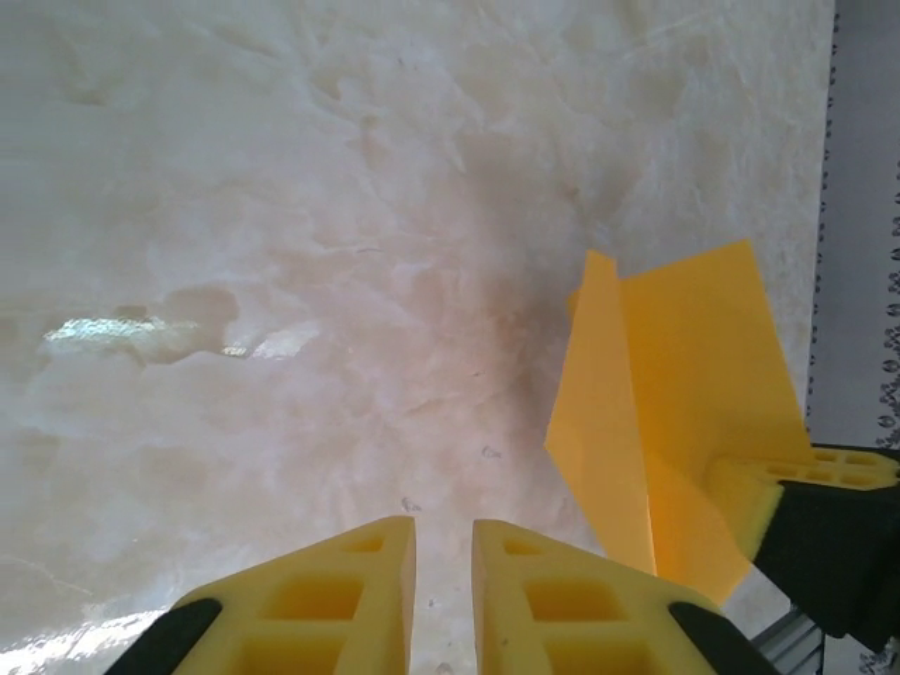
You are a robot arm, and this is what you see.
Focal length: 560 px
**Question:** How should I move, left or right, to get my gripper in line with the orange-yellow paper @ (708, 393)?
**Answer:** Right.

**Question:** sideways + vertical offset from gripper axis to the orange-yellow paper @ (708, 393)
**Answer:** Right by 10.5 cm and down by 4.3 cm.

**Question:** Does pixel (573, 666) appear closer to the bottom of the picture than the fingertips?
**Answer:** Yes.

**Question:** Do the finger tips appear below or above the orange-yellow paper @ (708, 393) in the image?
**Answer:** Below.

